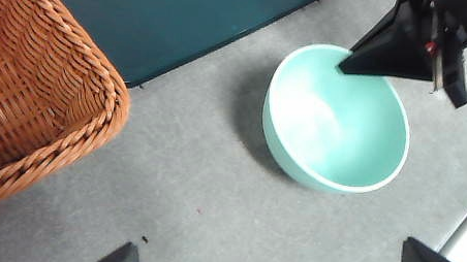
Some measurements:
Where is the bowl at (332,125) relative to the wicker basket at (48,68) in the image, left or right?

Right.

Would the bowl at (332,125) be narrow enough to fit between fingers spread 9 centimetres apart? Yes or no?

No.

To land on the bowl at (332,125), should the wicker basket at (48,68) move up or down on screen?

Down.

